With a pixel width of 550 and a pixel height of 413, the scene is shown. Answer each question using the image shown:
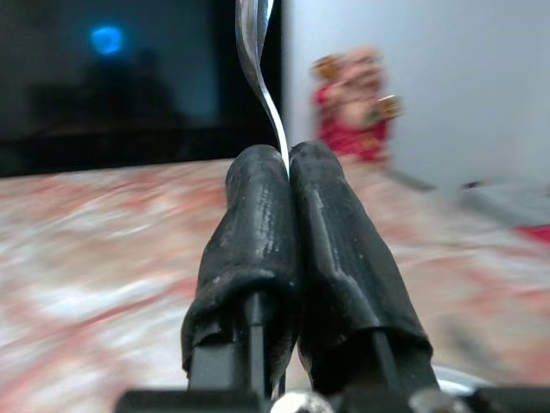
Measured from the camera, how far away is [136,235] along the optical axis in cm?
46.2

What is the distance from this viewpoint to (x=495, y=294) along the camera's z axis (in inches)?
13.77

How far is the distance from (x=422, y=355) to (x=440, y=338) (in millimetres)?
264

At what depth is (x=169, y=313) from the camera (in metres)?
0.317

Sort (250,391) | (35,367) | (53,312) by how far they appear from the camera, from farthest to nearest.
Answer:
(53,312) → (35,367) → (250,391)

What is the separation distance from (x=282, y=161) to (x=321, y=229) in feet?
0.095

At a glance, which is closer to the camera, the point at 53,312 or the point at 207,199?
the point at 53,312

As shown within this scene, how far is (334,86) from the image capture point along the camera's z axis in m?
1.189

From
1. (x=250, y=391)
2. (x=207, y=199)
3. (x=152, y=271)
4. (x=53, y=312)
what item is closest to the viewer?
(x=250, y=391)

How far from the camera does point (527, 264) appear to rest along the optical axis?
0.404 m

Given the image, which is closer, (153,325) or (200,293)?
(200,293)

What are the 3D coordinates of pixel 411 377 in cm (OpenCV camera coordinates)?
(2.5, 3.2, 6.4)

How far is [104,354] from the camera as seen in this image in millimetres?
272

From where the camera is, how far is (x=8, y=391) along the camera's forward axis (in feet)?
0.793

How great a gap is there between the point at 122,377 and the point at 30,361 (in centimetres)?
7.8

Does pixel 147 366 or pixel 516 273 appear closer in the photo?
pixel 147 366

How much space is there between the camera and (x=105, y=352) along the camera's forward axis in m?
0.274

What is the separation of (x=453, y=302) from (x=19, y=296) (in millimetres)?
426

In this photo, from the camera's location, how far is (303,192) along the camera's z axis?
75 mm

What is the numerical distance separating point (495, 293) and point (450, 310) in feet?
0.211

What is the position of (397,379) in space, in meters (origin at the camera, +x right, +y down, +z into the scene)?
(0.021, 0.030, 0.060)

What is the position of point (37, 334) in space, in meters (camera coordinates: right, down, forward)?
(-0.201, 0.108, 0.291)

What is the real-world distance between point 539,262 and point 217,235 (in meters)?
0.475
